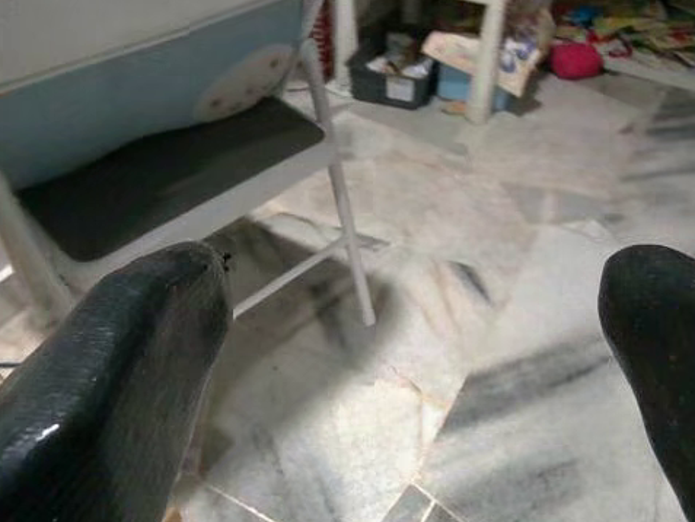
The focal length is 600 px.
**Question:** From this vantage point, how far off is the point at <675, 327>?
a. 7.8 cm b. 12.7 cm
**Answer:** a

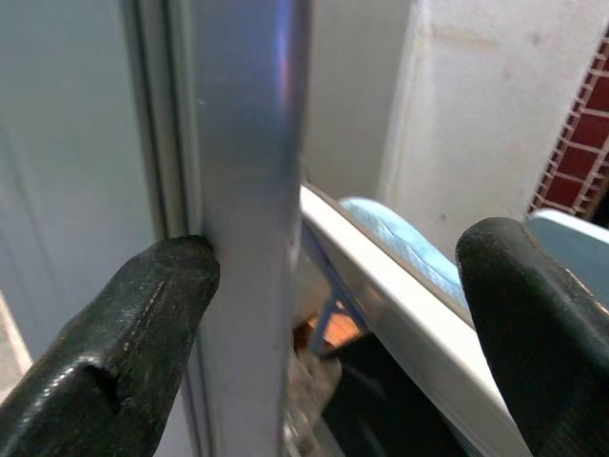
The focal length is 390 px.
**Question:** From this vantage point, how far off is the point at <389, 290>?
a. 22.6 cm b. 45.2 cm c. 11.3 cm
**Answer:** a

